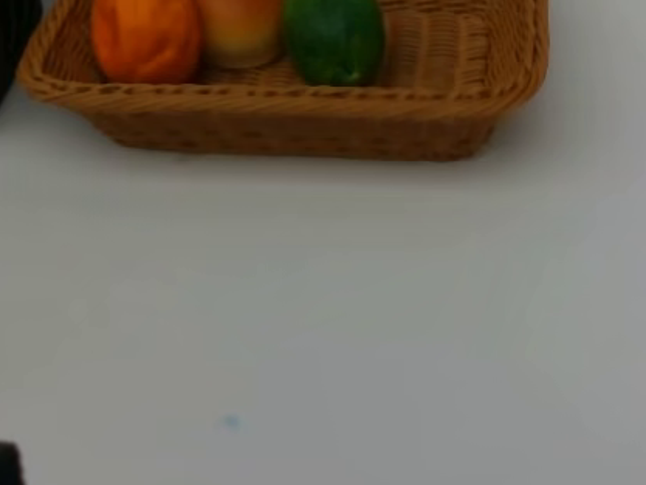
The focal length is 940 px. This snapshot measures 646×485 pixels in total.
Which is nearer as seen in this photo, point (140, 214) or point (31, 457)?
point (31, 457)

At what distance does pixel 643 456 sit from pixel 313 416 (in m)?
0.149

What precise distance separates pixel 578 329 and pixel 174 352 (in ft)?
0.660

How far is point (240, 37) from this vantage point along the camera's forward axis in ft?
1.929

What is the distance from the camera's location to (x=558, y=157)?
0.543m

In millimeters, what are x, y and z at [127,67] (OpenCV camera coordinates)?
(-115, -104, 564)

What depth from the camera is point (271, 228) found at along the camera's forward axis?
0.528 metres

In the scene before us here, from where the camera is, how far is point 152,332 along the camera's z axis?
0.486m

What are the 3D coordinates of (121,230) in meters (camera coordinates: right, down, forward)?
(-0.114, -0.007, 0.539)

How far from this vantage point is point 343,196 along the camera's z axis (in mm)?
541

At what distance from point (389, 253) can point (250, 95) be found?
0.374ft

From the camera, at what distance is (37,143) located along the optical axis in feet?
1.958

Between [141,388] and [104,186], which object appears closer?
[141,388]

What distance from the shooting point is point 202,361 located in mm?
471

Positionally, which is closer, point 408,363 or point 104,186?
point 408,363

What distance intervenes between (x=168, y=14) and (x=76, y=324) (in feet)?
0.624

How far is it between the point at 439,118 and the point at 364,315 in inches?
4.31

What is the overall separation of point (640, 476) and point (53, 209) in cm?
35.0

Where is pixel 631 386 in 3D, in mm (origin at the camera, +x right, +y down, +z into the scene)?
(144, 67, 437)

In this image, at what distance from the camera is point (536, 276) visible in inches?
19.16

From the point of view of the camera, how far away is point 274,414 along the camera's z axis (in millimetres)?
447
